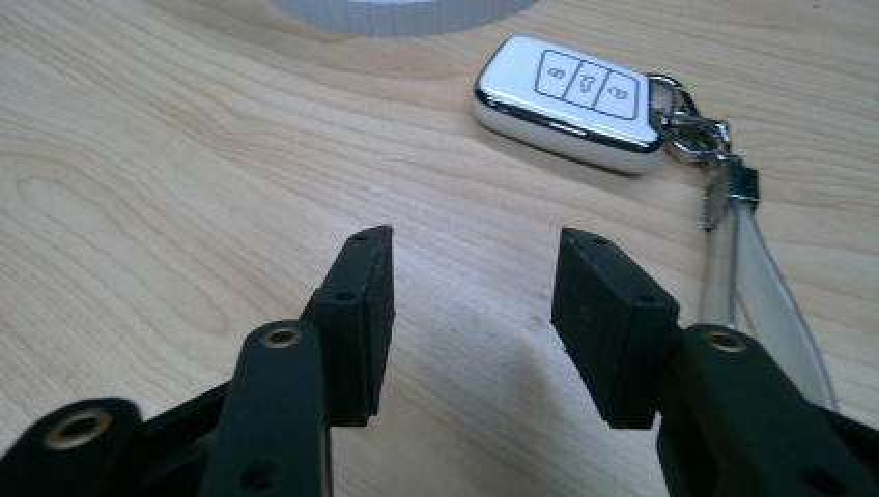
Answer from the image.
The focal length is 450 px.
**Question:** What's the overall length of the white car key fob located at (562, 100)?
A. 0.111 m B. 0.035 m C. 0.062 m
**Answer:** C.

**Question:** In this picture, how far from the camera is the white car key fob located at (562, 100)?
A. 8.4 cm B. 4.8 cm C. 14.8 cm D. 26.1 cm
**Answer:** C.

